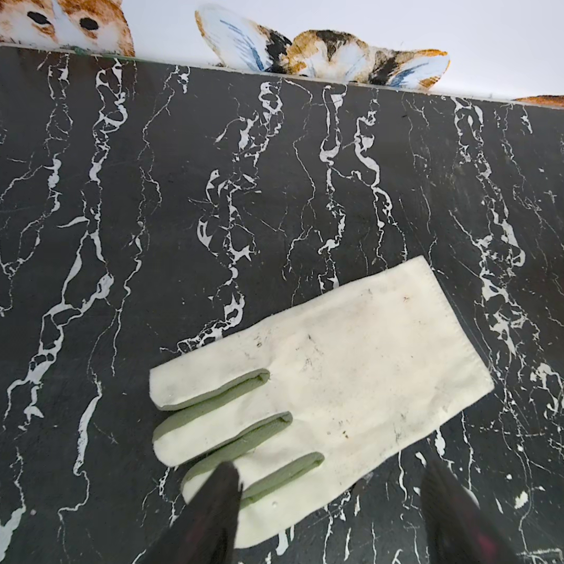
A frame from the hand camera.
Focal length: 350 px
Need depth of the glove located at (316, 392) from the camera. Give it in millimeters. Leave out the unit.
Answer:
274
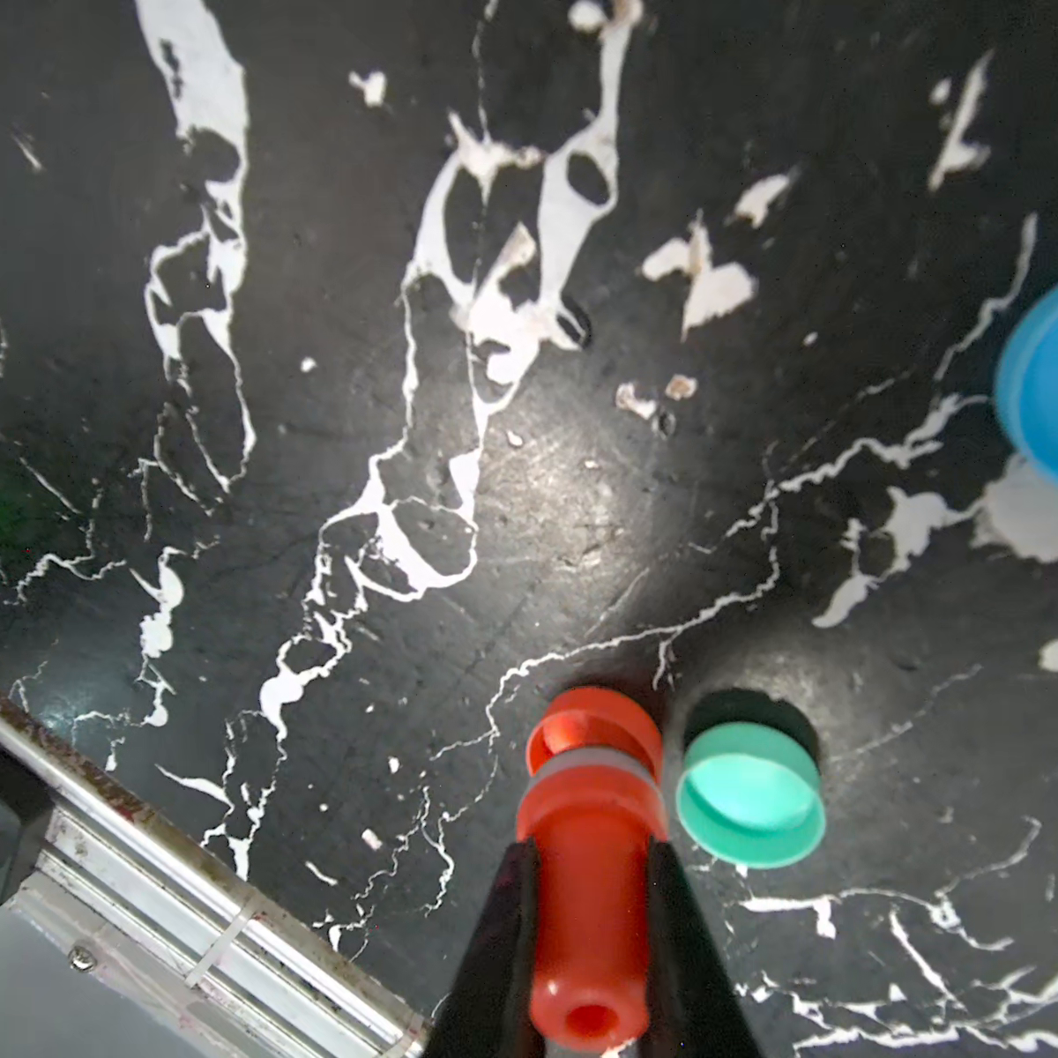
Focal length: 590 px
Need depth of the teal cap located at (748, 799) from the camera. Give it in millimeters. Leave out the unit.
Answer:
112
